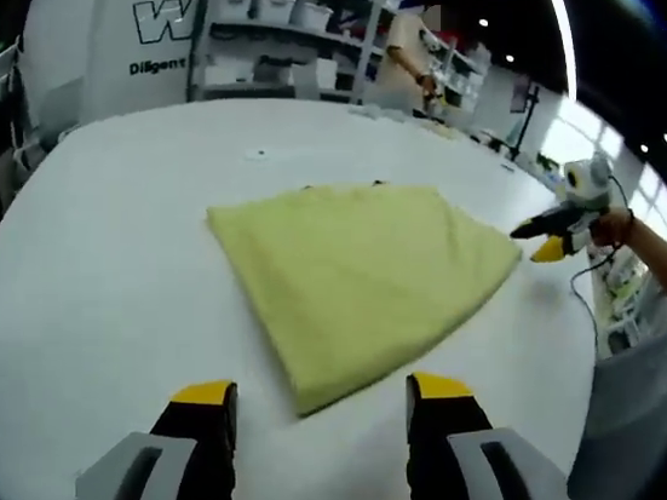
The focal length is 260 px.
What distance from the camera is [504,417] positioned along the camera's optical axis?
137 mm

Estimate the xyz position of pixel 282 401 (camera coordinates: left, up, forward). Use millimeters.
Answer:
(28, -86, 126)

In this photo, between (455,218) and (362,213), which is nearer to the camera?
(362,213)

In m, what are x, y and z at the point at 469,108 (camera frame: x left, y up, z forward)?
(-2.585, 2.686, 3.832)

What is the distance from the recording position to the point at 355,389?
0.140 meters

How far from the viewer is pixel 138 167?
0.287 metres

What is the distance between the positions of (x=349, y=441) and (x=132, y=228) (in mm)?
258

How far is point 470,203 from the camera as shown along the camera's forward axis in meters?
0.438

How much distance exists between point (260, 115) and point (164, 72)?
1992mm

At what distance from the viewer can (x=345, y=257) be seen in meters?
0.226

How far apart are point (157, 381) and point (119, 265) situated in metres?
0.113

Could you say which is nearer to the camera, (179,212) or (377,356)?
(377,356)

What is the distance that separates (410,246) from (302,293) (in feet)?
0.457

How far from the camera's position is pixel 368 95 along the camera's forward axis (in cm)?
119.1

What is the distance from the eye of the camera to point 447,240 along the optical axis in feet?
0.975

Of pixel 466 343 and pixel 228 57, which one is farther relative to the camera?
pixel 228 57

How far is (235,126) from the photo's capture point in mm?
490
